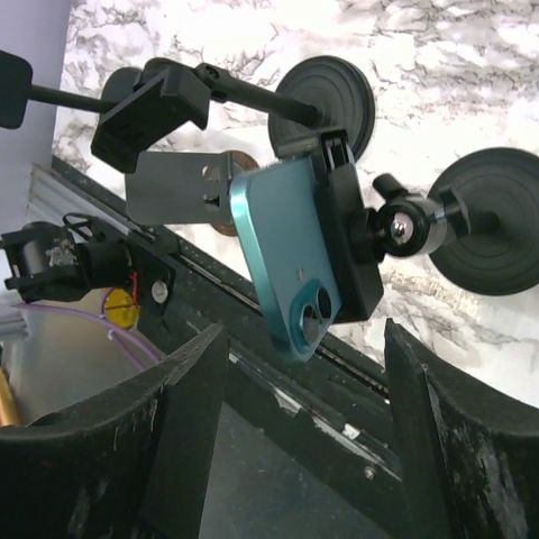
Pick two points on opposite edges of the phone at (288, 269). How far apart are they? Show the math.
Real size ≈ 6.9 cm
Endpoints: (267, 168), (308, 359)
Size in pixels = √((308 − 267)² + (359 − 168)²) = 195 px
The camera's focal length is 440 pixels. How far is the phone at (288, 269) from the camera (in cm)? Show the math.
Distance = focal length × real size / size in pixels = 440 × 6.9 / 195 = 15.6 cm
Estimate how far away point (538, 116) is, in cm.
31.9
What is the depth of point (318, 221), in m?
0.19
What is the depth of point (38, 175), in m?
0.72
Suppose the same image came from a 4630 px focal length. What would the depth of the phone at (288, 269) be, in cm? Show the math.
Distance = focal length × real size / size in pixels = 4630 × 6.9 / 195 = 163.8 cm
